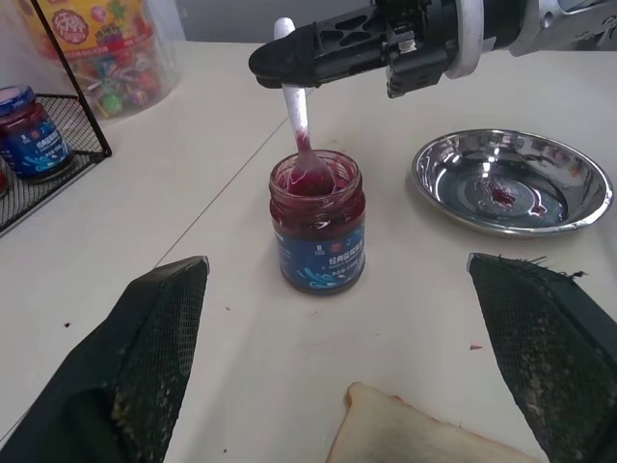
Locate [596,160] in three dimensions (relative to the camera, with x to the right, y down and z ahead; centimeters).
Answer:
(25.6, -6.8, 33.4)

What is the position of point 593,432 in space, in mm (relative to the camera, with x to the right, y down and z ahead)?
(45, 31, 60)

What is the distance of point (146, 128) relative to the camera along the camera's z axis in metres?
0.459

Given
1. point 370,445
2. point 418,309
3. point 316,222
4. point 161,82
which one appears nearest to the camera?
point 370,445

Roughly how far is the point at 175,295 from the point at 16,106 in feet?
1.235

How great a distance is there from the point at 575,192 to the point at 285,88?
23.4cm

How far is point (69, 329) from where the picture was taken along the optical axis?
0.247 m

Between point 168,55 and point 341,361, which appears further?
point 168,55

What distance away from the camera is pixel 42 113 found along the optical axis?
363 millimetres

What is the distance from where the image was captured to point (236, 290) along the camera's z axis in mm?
260

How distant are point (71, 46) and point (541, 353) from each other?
1.726ft

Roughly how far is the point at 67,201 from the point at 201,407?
0.868ft

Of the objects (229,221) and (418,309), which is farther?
(229,221)

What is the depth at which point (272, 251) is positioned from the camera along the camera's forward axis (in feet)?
0.931

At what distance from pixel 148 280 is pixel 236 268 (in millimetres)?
199

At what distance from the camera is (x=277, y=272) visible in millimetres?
269

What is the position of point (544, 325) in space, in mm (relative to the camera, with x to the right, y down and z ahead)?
(44, 17, 71)

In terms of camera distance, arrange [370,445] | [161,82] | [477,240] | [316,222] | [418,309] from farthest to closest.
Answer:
[161,82] > [477,240] > [418,309] > [316,222] > [370,445]

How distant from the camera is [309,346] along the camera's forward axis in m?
0.225

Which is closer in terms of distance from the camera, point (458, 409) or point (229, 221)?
point (458, 409)

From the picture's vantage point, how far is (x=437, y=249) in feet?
0.895

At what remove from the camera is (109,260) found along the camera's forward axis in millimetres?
292

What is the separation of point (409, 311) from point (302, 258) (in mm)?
75
